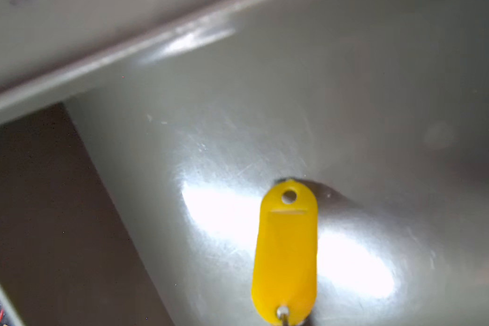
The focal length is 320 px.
[request] What's the z-distance of the yellow-tagged key from the camera? (in inches)
[reply] about 4.1in
[request] How wide is the yellow-tagged key from the gripper's point of view? (in inches)
[reply] about 0.8in
[request] Length of the yellow-tagged key? (in inches)
[reply] about 1.7in
